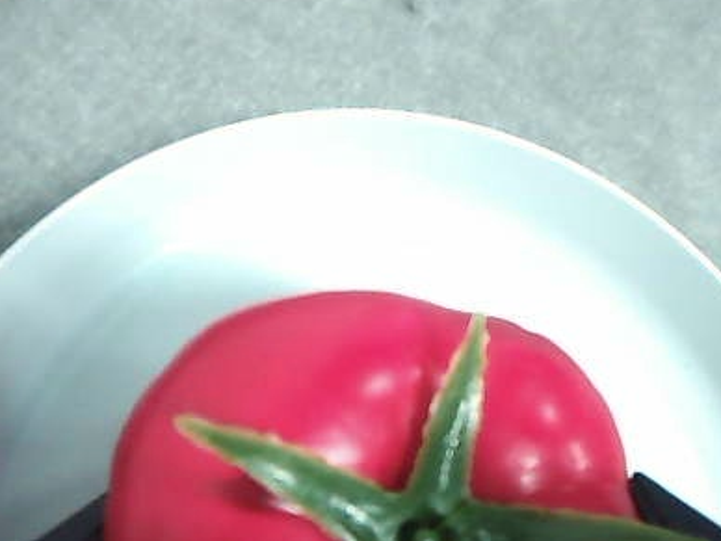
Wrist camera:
Operator: please estimate depth for the green five-pointed stem @ <422, 540>
Robot: Around 0.101 m.
Operator: depth from camera for point <653, 422>
Robot: About 0.188 m from the camera.
Operator: In this picture, how far from the camera is point <196, 296>?
Robot: About 0.179 m.
Operator: Tell me the distance from the viewpoint to point <642, 92>.
Robot: I'd say 0.230 m.
Operator: I'm checking: point <361, 64> further than 0.1 m from the camera?
Robot: Yes
Operator: Now find how far the green five-pointed stem @ <422, 540> is from point <642, 92>.
Robot: Straight line: 0.167 m.
Operator: Check: point <181, 168> nearer than 0.3 m to camera?
Robot: Yes
